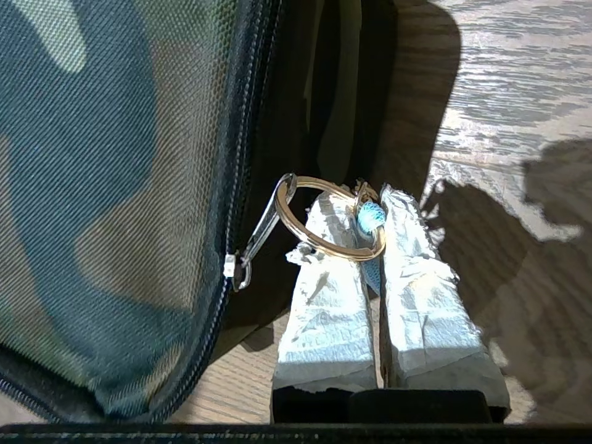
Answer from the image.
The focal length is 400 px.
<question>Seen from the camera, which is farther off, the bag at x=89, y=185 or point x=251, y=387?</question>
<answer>point x=251, y=387</answer>
